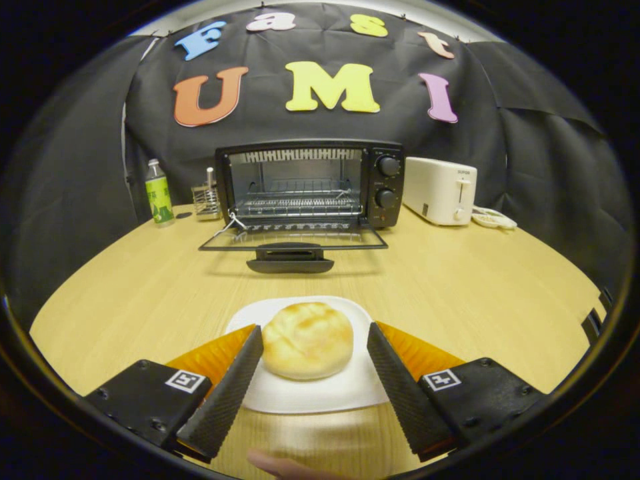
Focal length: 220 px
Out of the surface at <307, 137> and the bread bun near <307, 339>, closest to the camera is the bread bun near <307, 339>.
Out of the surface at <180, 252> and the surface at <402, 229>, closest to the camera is the surface at <180, 252>.
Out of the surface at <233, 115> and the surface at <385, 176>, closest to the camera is the surface at <385, 176>.
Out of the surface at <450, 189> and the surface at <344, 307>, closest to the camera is the surface at <344, 307>.
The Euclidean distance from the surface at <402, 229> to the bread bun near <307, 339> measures 36.6 centimeters.
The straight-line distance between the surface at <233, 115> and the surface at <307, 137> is 28.9 centimeters.
